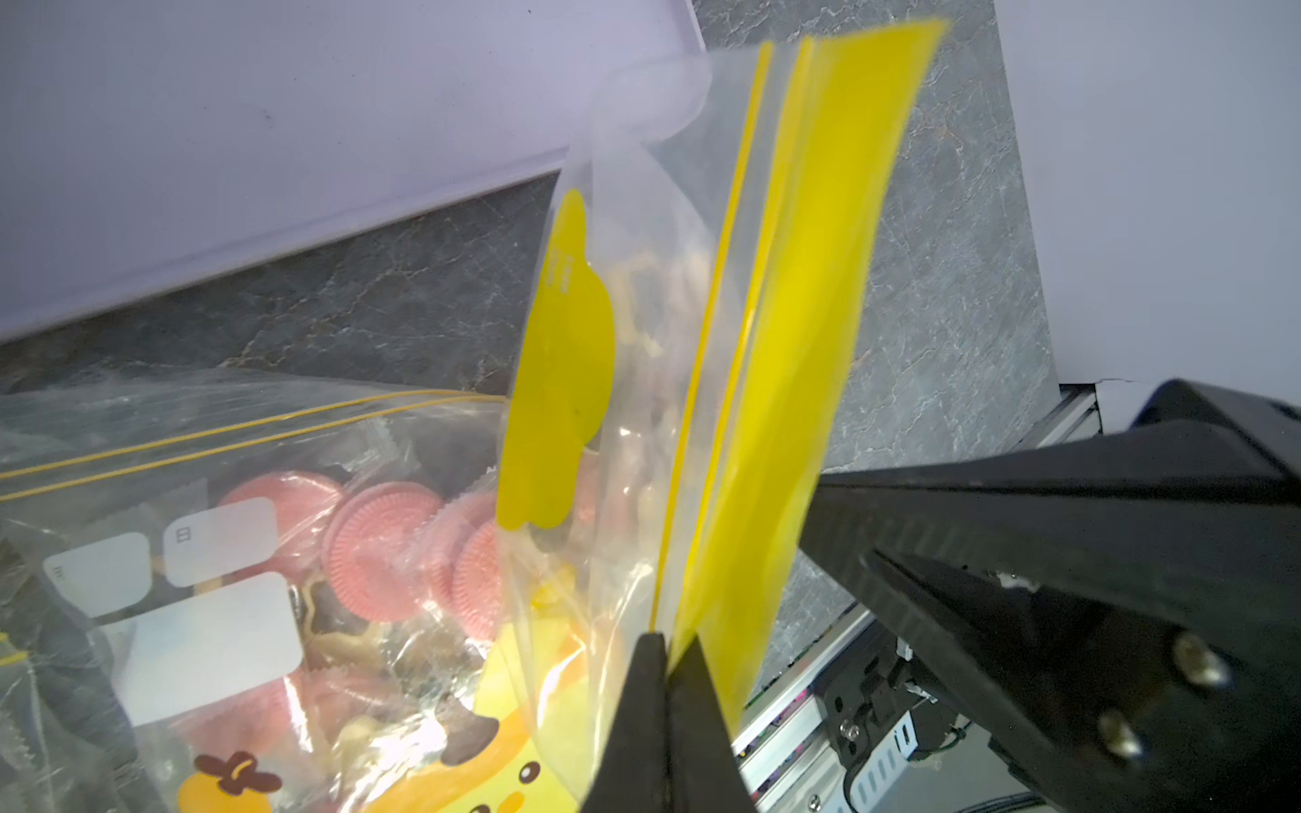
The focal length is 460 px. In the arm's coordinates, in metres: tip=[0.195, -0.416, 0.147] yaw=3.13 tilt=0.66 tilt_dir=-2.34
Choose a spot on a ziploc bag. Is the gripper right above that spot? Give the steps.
Ziploc bag: pixel (246, 526)
Spot straight below the gripper: (524, 517)
Error right in the picture ≈ -0.094 m
Error up in the picture ≈ 0.011 m
Picture right, in the arm's axes = (cos(yaw), sin(yaw)) = (cos(3.13), sin(3.13)) = (-1.000, 0.012)
Picture up, in the arm's axes = (-sin(yaw), cos(yaw)) = (-0.012, -1.000)
Move = error right × picture right + error up × picture up = -0.094 × (-1.000, 0.012) + 0.011 × (-0.012, -1.000) = (0.094, -0.012) m
New position = tip + move = (0.195, -0.416) + (0.094, -0.012) = (0.289, -0.428) m
Distance to move = √(0.094² + (-0.012)²) = 0.095 m
Lined up (within 0.02 m)? 0.095 ≥ 0.02, so no
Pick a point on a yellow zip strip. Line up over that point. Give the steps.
Yellow zip strip: pixel (354, 419)
Spot straight below the gripper: (524, 517)
Error right in the picture ≈ -0.065 m
Error up in the picture ≈ 0.043 m
Picture right, in the arm's axes = (cos(yaw), sin(yaw)) = (cos(3.13), sin(3.13)) = (-1.000, 0.012)
Picture up, in the arm's axes = (-sin(yaw), cos(yaw)) = (-0.012, -1.000)
Move = error right × picture right + error up × picture up = -0.065 × (-1.000, 0.012) + 0.043 × (-0.012, -1.000) = (0.064, -0.044) m
New position = tip + move = (0.195, -0.416) + (0.064, -0.044) = (0.259, -0.460) m
Distance to move = √(0.064² + (-0.044)²) = 0.078 m
Lined up before moving (within 0.02 m)? 0.078 ≥ 0.02, so no
